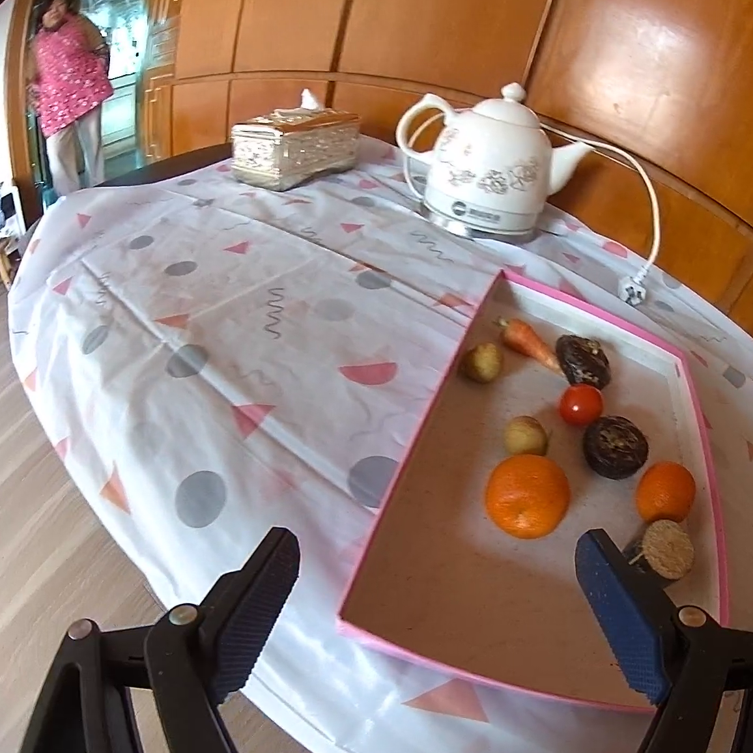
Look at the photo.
> Sweeping across the image from its left edge, which of the white teapot or the dark fruit at (615, 445) would the gripper draw level with first?
The white teapot
> To tow the round fruit at (528, 490) toward the nearer side edge of the picture, do you pull it right?
Yes
> Reading the picture upward from its lower edge, which comes last, the carrot or the round fruit at (528, 490)?
The carrot
> If the camera were centred on the white teapot and should pan to centre the dark fruit at (615, 445), which pan direction would be an error, right or left?
Left
